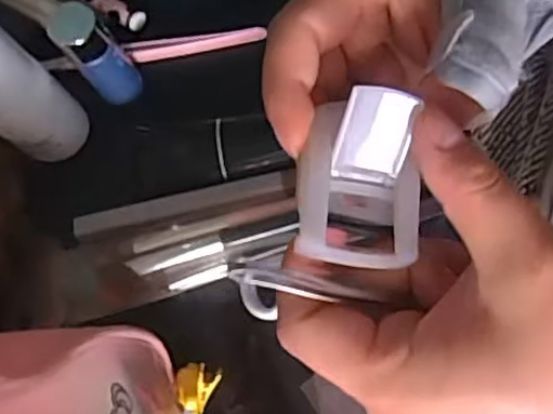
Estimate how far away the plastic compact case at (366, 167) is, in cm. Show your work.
Opposite edges: (358, 85), (358, 269)
Real size ≈ 5.6 cm
Apparent size = 269 - 85 = 184 px
Focal length ≈ 710 px
Depth = focal length * real size / apparent size = 710 * 5.6 / 184 = 21.6 cm
